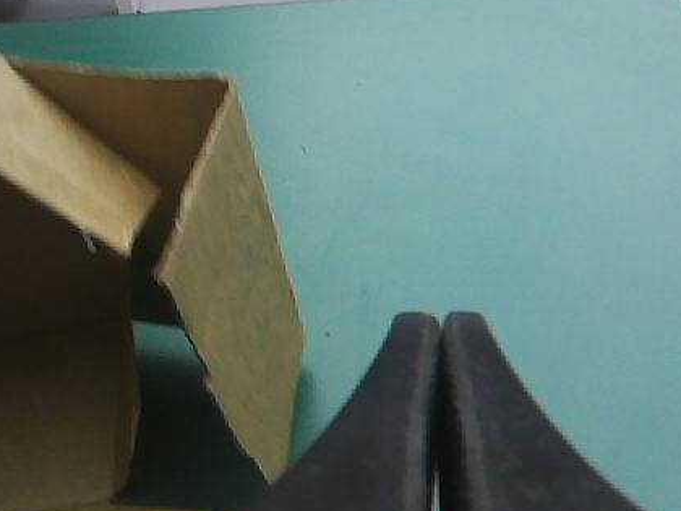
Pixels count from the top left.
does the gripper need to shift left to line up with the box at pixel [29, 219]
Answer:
Yes.
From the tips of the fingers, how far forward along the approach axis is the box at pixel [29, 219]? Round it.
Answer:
25 cm.
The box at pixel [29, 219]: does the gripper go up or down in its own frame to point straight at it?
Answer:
Down.
